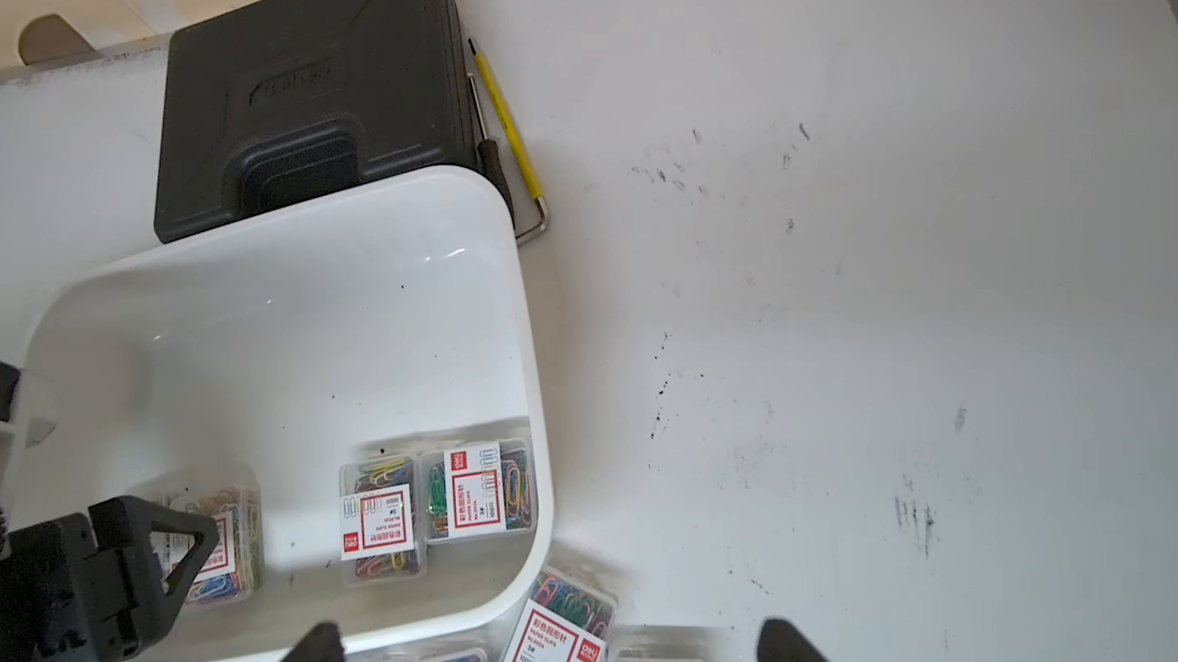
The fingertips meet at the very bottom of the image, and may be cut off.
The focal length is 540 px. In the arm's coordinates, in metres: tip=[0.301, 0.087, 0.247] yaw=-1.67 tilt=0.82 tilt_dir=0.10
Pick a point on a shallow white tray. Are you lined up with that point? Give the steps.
Shallow white tray: pixel (314, 337)
Going straight down, the gripper lands at: (629, 588)
Error right in the image ≈ -0.224 m
Error up in the image ≈ 0.157 m
Image right, in the arm's axes = (cos(yaw), sin(yaw)) = (cos(-1.67), sin(-1.67)) = (-0.099, -0.995)
Image up, in the arm's axes = (-sin(yaw), cos(yaw)) = (0.995, -0.099)
Move = error right × image right + error up × image up = -0.224 × (-0.099, -0.995) + 0.157 × (0.995, -0.099) = (0.178, 0.207) m
New position = tip + move = (0.301, 0.087) + (0.178, 0.207) = (0.479, 0.294) m
Distance to move = √(0.178² + 0.207²) = 0.273 m
Lined up (within 0.02 m)? 0.273 ≥ 0.02, so no
